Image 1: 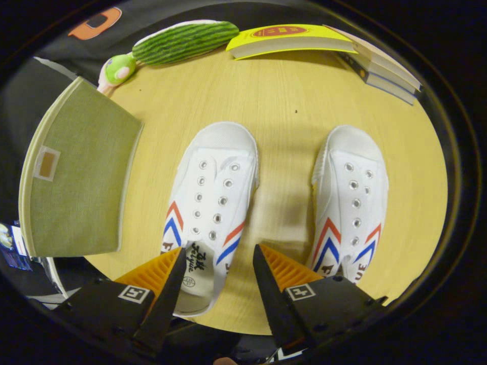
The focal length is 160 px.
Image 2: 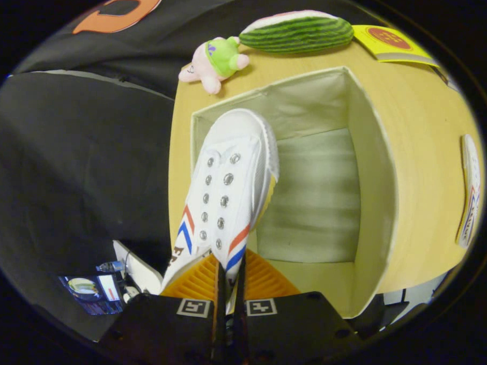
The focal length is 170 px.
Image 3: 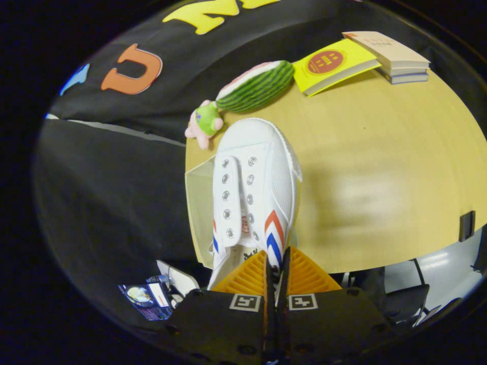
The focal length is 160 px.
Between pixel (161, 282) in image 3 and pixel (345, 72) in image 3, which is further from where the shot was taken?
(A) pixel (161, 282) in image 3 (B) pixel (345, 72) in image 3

(A)

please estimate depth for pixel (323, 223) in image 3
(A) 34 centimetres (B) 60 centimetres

(A)

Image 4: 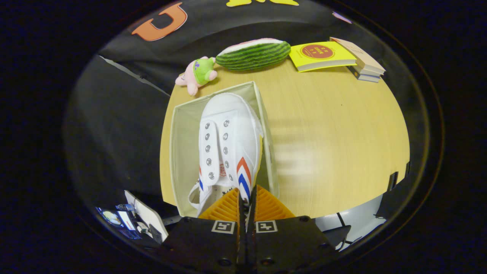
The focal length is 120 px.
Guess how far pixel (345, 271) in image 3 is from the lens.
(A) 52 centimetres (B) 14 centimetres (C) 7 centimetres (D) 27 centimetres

(D)

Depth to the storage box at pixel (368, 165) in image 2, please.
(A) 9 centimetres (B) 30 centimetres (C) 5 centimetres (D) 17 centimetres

(D)

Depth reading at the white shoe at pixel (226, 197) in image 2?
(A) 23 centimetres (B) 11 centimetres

(B)

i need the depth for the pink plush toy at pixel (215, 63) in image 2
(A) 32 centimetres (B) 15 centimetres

(A)

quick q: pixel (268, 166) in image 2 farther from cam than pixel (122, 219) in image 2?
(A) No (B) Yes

(A)

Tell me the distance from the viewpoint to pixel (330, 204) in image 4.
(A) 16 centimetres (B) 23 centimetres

(B)

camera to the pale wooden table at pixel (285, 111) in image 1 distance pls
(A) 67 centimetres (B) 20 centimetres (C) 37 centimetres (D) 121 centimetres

(B)

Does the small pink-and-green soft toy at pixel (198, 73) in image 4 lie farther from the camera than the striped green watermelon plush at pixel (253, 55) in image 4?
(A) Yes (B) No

(A)

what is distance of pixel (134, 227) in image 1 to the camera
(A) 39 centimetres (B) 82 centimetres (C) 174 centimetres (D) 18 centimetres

(D)

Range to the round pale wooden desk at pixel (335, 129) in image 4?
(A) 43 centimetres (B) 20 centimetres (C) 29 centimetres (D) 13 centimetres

(C)

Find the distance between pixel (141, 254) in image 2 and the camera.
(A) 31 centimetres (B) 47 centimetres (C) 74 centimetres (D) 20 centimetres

(C)

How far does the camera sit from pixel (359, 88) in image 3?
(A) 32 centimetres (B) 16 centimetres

(A)

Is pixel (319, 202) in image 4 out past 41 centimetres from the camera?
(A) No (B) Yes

(A)

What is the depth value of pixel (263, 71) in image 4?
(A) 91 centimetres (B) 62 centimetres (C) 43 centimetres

(C)

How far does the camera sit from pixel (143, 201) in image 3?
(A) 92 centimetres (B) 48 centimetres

(A)

